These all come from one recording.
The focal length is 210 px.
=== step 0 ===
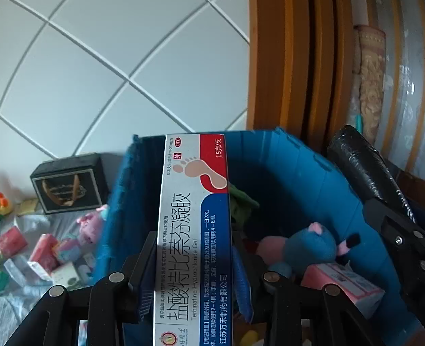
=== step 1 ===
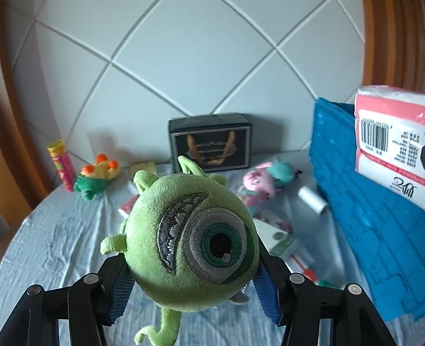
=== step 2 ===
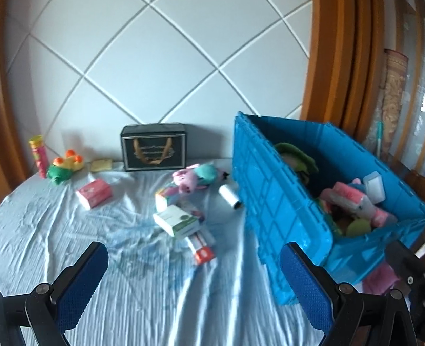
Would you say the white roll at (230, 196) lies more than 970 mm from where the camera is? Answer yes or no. No.
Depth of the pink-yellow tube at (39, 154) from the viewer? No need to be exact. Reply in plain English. Seen from the camera, the pink-yellow tube at (39, 154) lies at a depth of 694 mm.
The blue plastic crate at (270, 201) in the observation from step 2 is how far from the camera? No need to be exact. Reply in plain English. From the lens, the blue plastic crate at (270, 201) in the observation from step 2 is about 409 mm away.
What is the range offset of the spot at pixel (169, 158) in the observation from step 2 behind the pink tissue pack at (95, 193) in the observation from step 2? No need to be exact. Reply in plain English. Compared with the pink tissue pack at (95, 193) in the observation from step 2, the spot at pixel (169, 158) in the observation from step 2 is farther from the lens by 219 mm.
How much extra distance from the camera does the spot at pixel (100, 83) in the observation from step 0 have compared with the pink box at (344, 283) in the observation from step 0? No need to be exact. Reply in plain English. From the viewpoint, the spot at pixel (100, 83) in the observation from step 0 is farther than the pink box at (344, 283) in the observation from step 0 by approximately 385 mm.
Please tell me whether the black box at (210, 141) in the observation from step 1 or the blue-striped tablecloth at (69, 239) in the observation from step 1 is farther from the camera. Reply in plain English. Between the black box at (210, 141) in the observation from step 1 and the blue-striped tablecloth at (69, 239) in the observation from step 1, the more distant from the lens is the black box.
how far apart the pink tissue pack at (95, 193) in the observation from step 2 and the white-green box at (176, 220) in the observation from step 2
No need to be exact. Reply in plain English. Measured in 3D, the distance from the pink tissue pack at (95, 193) in the observation from step 2 to the white-green box at (176, 220) in the observation from step 2 is 325 mm.
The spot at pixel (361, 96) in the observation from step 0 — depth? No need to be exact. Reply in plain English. As far as I can tell, the spot at pixel (361, 96) in the observation from step 0 is 805 mm from the camera.
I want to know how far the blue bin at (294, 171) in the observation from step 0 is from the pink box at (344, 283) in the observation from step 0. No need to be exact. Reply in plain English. The blue bin at (294, 171) in the observation from step 0 and the pink box at (344, 283) in the observation from step 0 are 308 mm apart.
